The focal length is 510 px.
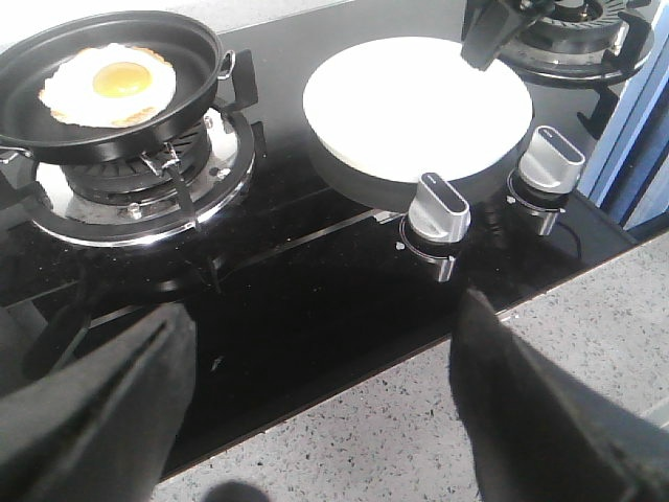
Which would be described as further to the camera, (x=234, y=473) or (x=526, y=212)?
(x=526, y=212)

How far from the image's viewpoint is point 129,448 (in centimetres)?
8.2

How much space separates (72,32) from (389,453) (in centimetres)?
36.5

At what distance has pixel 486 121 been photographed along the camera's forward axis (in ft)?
1.34

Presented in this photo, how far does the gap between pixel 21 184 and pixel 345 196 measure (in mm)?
230

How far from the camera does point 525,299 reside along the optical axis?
0.32m

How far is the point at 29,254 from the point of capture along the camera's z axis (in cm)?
34.9

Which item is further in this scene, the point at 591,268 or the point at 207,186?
the point at 207,186

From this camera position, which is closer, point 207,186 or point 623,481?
point 623,481

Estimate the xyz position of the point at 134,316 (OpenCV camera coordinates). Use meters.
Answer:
(-0.123, 0.054, 0.314)

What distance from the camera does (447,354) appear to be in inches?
11.76

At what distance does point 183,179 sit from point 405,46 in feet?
0.80

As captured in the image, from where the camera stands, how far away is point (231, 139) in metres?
0.41

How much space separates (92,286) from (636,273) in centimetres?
34.7

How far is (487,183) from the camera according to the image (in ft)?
1.26

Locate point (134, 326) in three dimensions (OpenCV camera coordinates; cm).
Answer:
(-3.7, 1.8, 9.5)

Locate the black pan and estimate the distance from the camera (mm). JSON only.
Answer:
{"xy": [189, 47], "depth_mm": 383}

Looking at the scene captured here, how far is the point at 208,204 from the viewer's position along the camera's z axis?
363 mm

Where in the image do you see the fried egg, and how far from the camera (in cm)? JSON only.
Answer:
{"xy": [110, 86], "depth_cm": 35.1}
